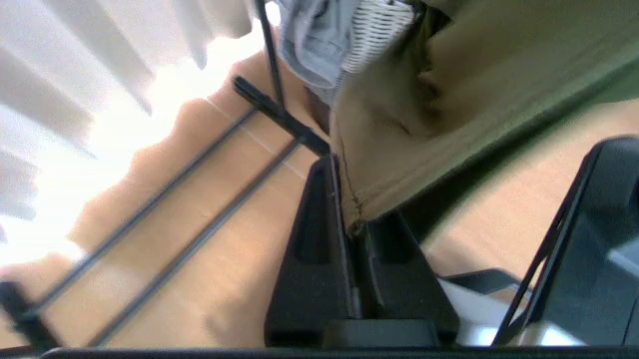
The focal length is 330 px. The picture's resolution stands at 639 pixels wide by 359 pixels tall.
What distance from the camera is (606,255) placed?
27.2 cm

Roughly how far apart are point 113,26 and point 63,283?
20.58 inches

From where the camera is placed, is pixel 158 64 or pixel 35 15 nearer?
pixel 35 15

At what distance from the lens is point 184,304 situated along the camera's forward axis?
0.646 m

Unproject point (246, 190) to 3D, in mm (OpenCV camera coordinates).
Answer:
(-159, 25, 730)

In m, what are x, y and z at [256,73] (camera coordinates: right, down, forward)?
(-0.157, -0.277, 0.837)

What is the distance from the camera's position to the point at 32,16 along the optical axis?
1.612 feet

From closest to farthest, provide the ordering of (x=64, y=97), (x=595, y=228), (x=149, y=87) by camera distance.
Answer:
1. (x=595, y=228)
2. (x=64, y=97)
3. (x=149, y=87)

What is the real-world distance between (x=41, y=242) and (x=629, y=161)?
0.974 meters

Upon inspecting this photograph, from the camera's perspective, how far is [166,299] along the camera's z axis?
0.648 meters

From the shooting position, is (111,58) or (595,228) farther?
(111,58)

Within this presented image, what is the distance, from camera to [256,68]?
2.745 ft

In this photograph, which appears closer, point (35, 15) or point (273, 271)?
point (35, 15)

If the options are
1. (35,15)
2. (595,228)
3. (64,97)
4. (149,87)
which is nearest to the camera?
(595,228)

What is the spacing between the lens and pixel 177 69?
0.756m

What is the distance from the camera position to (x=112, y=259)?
670 mm

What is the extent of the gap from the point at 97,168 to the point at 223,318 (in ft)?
1.487

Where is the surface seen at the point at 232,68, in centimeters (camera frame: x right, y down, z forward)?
(-22.1, -29.2, 84.3)

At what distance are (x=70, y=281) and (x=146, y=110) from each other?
40.3 cm

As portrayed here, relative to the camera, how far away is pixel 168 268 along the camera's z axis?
26.32 inches

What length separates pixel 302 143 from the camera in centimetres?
83.2

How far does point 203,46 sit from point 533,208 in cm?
94.3

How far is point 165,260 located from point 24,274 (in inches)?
11.23
